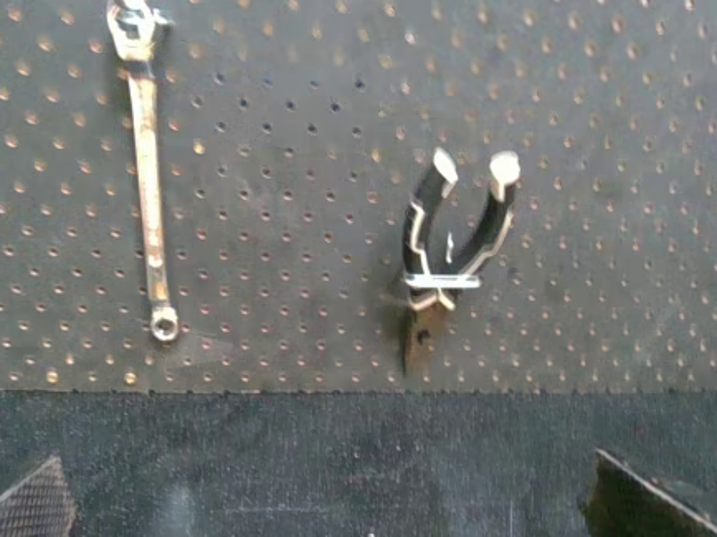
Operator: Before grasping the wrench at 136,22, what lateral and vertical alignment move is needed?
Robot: 106 mm left, 75 mm up
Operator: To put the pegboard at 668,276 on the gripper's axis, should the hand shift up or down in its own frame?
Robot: down
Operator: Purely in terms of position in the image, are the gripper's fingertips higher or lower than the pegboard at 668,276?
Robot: lower
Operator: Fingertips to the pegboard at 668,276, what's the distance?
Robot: 366 mm
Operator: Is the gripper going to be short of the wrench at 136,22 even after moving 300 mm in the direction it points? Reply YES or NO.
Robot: NO
